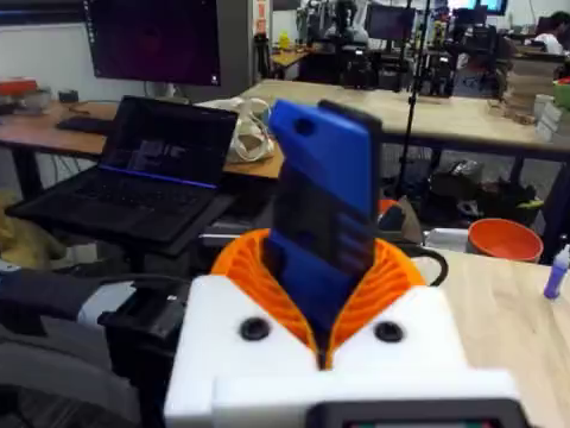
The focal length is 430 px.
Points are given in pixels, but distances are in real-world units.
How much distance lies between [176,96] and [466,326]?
1.704 meters

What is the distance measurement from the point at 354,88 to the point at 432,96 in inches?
18.93

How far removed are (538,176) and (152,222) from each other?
2954 millimetres

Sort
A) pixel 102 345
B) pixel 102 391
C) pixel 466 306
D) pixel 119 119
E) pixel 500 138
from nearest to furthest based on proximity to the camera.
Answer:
pixel 102 345
pixel 102 391
pixel 466 306
pixel 119 119
pixel 500 138

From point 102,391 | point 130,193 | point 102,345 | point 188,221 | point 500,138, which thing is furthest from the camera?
point 500,138

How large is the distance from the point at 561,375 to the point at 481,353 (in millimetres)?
104

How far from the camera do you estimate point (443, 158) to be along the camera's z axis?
120.18 inches

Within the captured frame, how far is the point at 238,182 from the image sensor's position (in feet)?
4.499

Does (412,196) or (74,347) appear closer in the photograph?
(74,347)

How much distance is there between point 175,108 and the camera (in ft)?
3.449

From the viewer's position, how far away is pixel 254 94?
2.323 metres

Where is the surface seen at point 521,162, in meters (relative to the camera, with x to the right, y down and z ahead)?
(1.408, -0.308, 2.494)

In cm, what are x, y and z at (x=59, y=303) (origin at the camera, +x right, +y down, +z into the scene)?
(-18.5, 7.4, 37.2)

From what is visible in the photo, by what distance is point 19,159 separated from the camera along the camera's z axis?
2100mm

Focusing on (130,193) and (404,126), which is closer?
(130,193)

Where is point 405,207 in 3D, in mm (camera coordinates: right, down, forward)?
(305, -17, 1083)

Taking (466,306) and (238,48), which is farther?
(238,48)

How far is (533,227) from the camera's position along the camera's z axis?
2248mm

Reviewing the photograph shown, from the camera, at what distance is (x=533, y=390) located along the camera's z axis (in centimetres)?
54.8

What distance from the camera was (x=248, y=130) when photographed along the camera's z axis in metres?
1.466

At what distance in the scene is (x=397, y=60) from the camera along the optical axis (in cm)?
389.3

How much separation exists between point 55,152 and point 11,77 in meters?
0.749

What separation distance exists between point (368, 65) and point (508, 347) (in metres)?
2.348
